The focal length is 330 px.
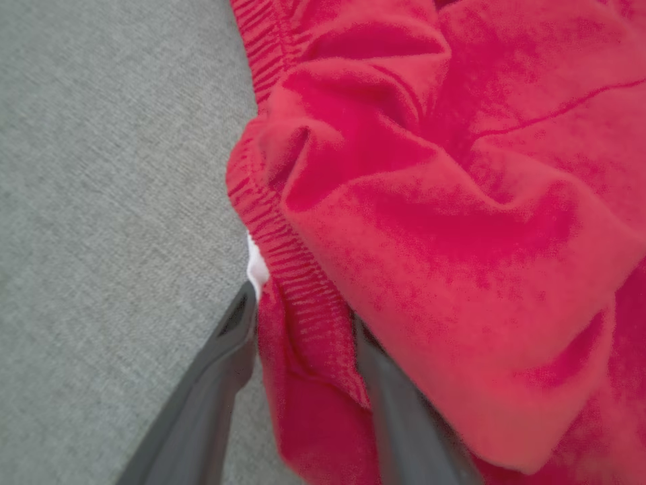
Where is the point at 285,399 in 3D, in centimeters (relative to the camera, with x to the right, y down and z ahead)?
(-1.1, 4.5, 9.5)

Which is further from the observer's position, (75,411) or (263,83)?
(263,83)

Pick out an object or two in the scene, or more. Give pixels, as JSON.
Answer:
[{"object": "garment", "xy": [484, 203]}]

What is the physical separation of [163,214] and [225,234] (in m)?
0.021

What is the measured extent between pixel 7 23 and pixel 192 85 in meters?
0.082

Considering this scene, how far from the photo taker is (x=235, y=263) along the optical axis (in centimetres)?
10.3

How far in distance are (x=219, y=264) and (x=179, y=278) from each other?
0.013 metres

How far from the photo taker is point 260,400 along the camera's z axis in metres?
0.098

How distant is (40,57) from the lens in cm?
11.5

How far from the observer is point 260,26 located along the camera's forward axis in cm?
12.3

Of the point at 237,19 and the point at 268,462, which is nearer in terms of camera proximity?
the point at 268,462

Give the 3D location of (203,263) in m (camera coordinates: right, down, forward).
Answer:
(-0.038, 0.007, 0.102)

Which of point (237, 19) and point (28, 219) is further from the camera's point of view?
point (237, 19)

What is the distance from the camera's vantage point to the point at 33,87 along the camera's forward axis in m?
0.111

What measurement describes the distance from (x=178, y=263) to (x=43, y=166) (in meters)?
0.059

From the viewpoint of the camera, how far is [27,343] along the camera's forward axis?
91mm

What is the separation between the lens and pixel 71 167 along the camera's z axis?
10.5 centimetres

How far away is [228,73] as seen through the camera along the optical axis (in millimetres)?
121
